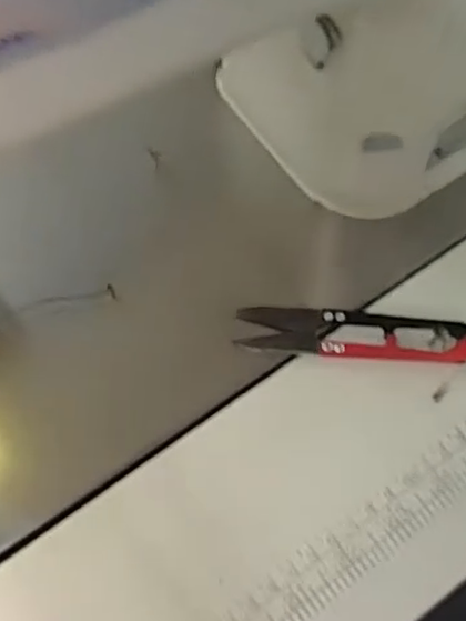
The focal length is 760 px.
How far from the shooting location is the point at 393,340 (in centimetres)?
33.7

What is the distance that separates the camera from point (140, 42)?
0.620ft

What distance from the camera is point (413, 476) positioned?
0.31 m

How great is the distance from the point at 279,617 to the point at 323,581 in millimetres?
22

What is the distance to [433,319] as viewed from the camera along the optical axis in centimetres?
33.7

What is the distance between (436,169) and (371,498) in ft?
0.53

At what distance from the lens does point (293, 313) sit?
33.9 centimetres

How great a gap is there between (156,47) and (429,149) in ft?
0.60

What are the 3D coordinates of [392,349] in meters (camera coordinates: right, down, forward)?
(0.071, 0.017, 0.333)

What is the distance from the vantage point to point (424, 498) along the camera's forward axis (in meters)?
0.31

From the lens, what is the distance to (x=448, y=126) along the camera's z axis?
33.5cm

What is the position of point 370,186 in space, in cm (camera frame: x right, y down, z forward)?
(6.4, -5.8, 35.6)

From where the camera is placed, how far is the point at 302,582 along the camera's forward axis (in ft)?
0.97

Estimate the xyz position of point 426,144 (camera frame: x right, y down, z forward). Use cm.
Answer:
(8.7, -7.4, 34.2)

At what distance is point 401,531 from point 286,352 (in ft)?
0.30

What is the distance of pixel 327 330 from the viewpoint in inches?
13.33

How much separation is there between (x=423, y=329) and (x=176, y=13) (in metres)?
0.20
